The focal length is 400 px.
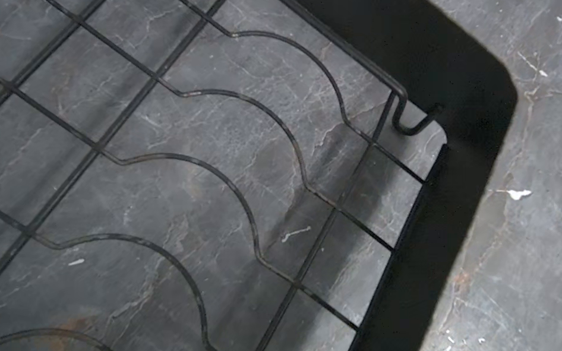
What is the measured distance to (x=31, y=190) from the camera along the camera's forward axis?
17.2cm

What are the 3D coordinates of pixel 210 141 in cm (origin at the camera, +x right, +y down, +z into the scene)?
(-3.1, -1.4, 18.9)

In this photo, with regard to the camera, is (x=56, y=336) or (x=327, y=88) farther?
(x=327, y=88)

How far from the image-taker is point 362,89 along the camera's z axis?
0.691 ft

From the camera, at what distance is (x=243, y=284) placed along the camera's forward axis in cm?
17.6

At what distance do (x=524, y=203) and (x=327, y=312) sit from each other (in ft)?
0.435

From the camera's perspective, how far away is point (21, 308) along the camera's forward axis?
0.530ft

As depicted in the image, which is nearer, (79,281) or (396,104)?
(79,281)

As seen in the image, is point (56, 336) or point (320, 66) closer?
point (56, 336)

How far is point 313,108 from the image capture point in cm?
20.2

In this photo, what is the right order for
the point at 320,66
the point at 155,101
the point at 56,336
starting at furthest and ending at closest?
the point at 320,66 > the point at 155,101 > the point at 56,336

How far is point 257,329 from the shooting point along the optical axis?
17.2cm

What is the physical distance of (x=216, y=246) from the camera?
0.178 m

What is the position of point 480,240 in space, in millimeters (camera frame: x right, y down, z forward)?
(109, 33, 204)

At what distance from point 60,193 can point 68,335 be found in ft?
0.171

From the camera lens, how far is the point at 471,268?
0.199m

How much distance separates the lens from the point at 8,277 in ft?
0.537

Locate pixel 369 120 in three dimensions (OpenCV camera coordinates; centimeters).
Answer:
(4.8, -2.7, 20.7)

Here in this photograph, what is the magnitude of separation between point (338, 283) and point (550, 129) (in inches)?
6.61

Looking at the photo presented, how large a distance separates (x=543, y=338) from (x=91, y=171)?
0.770 ft

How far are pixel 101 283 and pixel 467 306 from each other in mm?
170

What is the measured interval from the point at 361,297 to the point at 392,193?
5.2 centimetres

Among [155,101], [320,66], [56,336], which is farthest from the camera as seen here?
[320,66]
